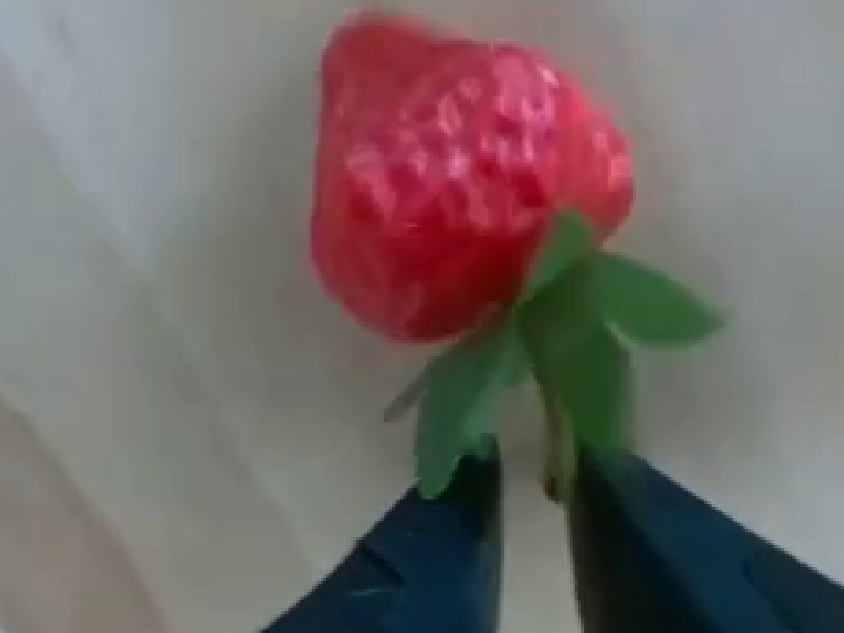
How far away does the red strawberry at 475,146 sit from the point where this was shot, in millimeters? 85 mm.
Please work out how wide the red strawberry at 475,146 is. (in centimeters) 3.4 cm.
